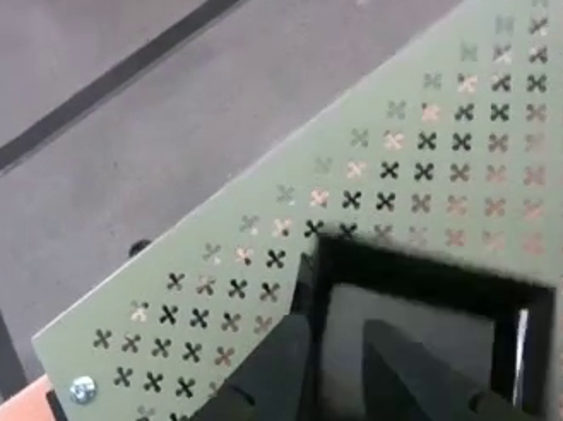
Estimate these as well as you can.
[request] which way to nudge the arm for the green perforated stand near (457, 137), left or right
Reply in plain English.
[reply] To bring the tool in line with the green perforated stand near (457, 137), nudge it right.
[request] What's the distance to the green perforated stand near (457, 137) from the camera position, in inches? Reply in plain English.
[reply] From the lens, the green perforated stand near (457, 137) is about 7.2 inches away.
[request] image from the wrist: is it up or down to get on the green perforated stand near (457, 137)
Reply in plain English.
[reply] Aiming the end effector at the green perforated stand near (457, 137) requires, in the camera image, a move up.
